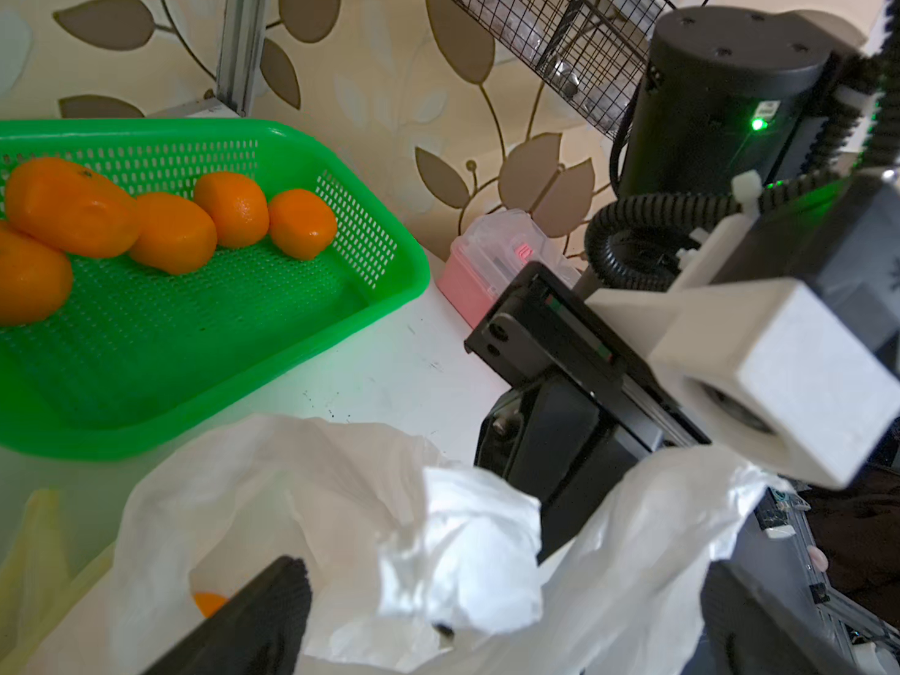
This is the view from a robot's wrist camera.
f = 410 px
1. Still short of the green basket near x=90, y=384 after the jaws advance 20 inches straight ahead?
no
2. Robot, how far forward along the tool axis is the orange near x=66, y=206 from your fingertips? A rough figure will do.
approx. 0.26 metres
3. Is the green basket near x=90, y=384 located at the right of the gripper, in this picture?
no
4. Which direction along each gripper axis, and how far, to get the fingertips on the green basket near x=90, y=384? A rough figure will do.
left 0.33 metres, down 0.09 metres and forward 0.22 metres
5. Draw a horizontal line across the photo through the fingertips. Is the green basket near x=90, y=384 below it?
no
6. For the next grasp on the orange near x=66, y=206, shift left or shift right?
left
